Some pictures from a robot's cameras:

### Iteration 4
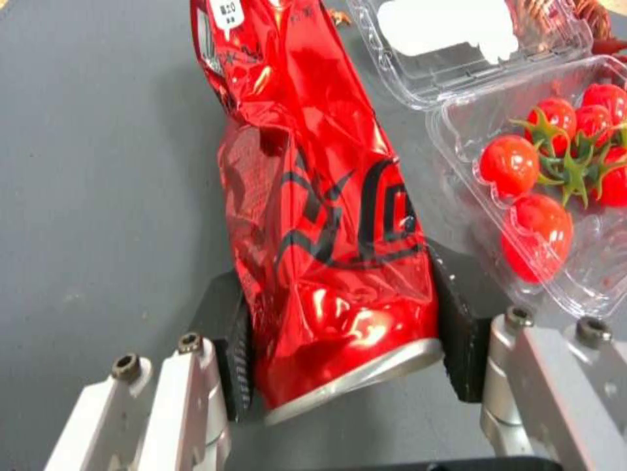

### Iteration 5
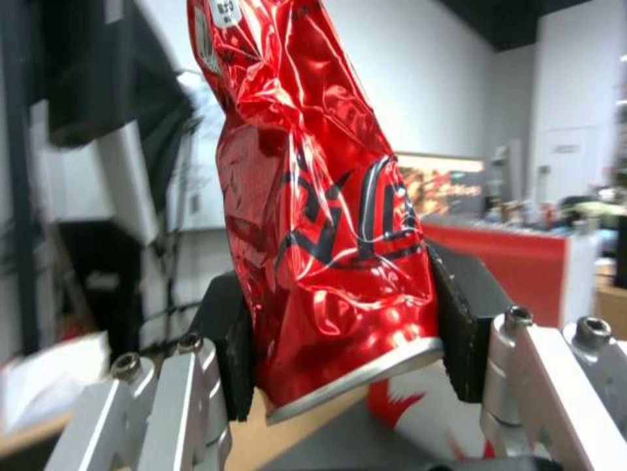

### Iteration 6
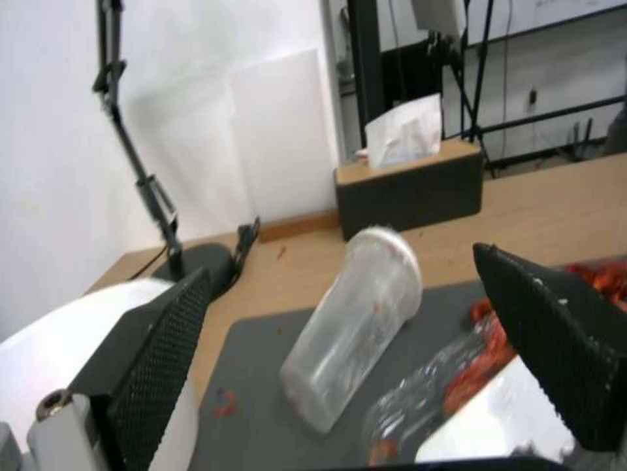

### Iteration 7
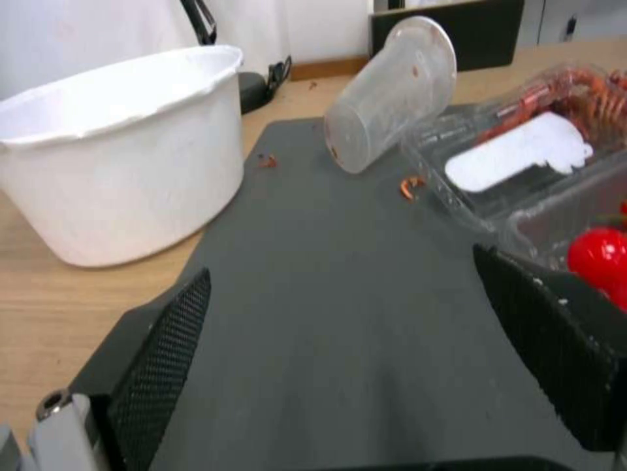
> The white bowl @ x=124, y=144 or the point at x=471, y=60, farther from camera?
The farther one is the point at x=471, y=60.
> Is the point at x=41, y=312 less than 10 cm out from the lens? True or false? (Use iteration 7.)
false
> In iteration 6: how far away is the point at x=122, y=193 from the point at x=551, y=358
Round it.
Estimated: 74 cm.
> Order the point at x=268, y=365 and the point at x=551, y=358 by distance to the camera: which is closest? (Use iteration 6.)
The nearer one is the point at x=551, y=358.
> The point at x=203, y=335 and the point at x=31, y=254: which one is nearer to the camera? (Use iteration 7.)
The point at x=203, y=335 sits closer.
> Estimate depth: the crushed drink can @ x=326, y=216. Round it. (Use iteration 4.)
It's about 10 cm away.
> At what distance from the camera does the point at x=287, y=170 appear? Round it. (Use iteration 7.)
Close to 35 cm.
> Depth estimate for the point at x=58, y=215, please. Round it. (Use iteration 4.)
13 cm.
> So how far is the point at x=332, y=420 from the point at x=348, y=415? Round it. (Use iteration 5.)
Estimated: 3 cm.
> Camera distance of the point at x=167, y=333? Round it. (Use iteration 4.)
Roughly 12 cm from the viewpoint.
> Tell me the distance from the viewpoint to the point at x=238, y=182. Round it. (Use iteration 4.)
I'd estimate 11 cm.
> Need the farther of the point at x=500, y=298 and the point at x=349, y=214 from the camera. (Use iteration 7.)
The point at x=349, y=214, it's more distant.
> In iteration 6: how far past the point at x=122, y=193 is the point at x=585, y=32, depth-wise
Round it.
It's 164 cm deeper.
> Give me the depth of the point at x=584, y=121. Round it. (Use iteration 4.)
Around 20 cm.
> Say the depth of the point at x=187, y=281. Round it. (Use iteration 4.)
Somewhere near 13 cm.
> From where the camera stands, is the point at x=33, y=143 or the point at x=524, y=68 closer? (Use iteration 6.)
The closer one is the point at x=33, y=143.
